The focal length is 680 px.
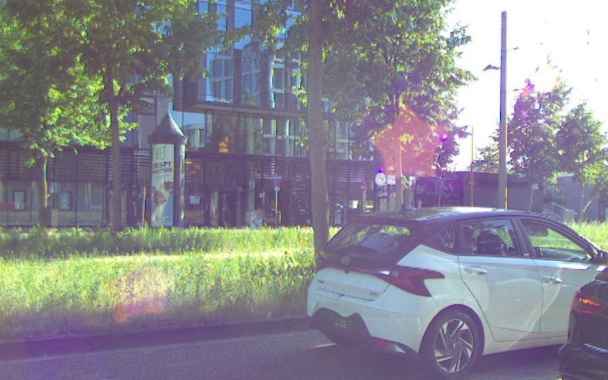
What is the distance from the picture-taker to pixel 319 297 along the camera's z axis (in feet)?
20.5

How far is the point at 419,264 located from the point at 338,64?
53.8 ft

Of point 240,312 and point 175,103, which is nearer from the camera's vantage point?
point 240,312

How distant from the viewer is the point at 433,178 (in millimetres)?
41788

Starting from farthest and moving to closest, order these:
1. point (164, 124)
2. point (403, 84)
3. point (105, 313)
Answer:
point (164, 124) > point (403, 84) > point (105, 313)

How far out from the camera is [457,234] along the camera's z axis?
7175 millimetres

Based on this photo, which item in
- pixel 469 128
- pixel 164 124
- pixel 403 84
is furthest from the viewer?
pixel 469 128

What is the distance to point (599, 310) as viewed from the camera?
4493 millimetres

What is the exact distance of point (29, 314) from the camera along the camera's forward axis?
6876 mm

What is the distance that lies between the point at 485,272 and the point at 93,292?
4.40 metres

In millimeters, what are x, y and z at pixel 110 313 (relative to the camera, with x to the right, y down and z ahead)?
(-2086, 1270, 7275)

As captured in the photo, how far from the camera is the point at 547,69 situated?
43.1m

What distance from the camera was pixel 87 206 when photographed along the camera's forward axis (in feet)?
143

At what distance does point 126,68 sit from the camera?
19270mm

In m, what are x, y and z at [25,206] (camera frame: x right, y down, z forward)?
(-17.18, 0.98, 41.79)

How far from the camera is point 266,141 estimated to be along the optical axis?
182ft

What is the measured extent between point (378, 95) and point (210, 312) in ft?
54.2

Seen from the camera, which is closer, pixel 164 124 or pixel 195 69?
pixel 195 69

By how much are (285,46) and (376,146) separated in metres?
28.2

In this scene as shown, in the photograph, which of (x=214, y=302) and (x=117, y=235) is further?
(x=117, y=235)

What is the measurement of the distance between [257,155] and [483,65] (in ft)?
78.8

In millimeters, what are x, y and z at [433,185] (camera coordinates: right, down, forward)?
(8010, -298, 41842)

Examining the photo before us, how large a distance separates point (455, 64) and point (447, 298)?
729 inches
